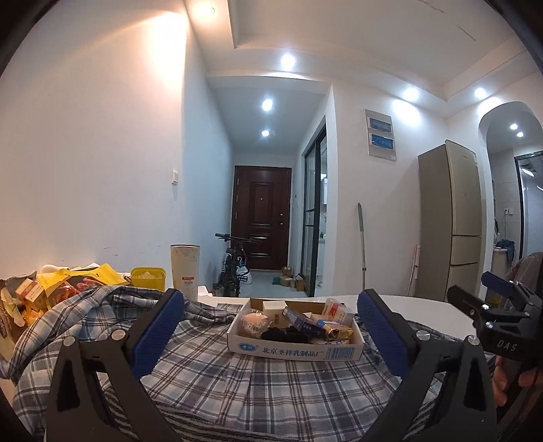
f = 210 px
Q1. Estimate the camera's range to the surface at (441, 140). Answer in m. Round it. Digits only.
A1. 1.71

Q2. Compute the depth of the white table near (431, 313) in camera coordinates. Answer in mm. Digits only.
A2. 449

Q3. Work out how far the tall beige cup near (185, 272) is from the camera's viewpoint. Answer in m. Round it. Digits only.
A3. 0.51

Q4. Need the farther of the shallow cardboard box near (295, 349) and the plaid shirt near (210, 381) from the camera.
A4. shallow cardboard box

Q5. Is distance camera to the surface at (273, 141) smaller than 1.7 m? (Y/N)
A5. N.

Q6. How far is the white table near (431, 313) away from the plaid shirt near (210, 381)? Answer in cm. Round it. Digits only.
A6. 61

